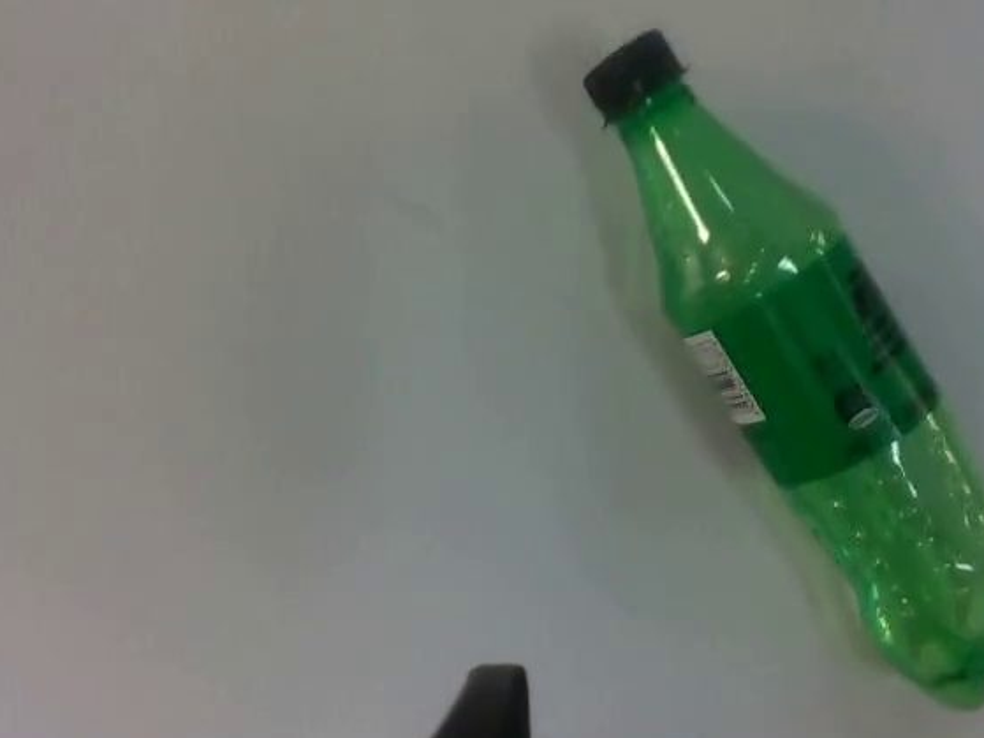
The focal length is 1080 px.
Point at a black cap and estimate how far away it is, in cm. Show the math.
Pixel: (645, 66)
Opposite edges: (594, 100), (669, 48)
Span in the image = sqrt((669 - 594)^2 + (100 - 48)^2) = 91 px
Physical span: about 2.7 cm
Depth = focal length * physical span / span in the image = 1080 * 2.7 / 91 = 32.0 cm
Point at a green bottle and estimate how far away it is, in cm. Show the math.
Pixel: (777, 309)
Opposite edges: (734, 420), (897, 323)
Span in the image = sqrt((897 - 734)^2 + (420 - 323)^2) = 190 px
Physical span: about 5.6 cm
Depth = focal length * physical span / span in the image = 1080 * 5.6 / 190 = 31.8 cm
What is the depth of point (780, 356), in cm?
31.6
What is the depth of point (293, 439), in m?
0.322
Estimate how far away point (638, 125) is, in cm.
33.0
